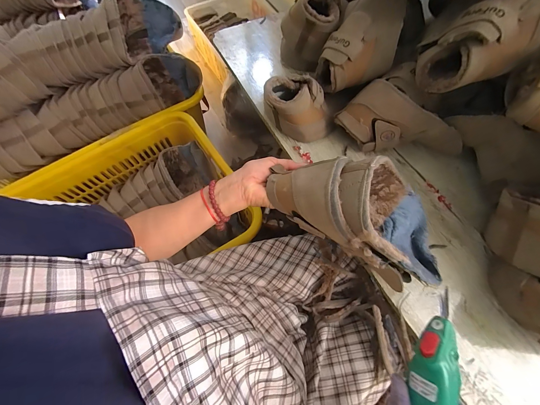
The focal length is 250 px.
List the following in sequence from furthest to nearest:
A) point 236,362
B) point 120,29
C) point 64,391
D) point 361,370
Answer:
point 120,29 → point 361,370 → point 236,362 → point 64,391

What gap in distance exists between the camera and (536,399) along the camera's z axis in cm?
36.5

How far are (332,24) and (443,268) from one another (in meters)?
0.536

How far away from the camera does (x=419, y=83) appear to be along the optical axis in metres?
0.430

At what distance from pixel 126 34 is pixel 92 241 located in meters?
0.879

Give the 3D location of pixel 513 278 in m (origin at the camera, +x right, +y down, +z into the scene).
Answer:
(0.380, 0.119, 0.383)

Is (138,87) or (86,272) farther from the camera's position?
(138,87)

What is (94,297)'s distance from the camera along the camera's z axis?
0.179m

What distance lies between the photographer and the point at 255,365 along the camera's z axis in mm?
281

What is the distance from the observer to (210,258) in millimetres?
469

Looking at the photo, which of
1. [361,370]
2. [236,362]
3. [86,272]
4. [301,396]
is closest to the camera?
[86,272]

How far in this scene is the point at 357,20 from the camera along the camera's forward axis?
1.666 feet

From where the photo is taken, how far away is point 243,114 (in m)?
1.110

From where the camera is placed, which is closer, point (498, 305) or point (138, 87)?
point (498, 305)

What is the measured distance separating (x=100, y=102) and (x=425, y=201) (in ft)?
3.212

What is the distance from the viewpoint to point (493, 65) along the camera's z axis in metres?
0.372

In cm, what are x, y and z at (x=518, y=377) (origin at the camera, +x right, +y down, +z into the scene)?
(38.3, 27.0, 37.8)

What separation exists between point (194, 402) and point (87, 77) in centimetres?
99.3

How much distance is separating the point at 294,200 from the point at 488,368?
0.406m

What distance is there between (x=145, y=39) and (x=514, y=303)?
1105 millimetres

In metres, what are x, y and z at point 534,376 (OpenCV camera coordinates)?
(0.410, 0.270, 0.381)

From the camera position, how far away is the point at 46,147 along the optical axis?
78.8 cm
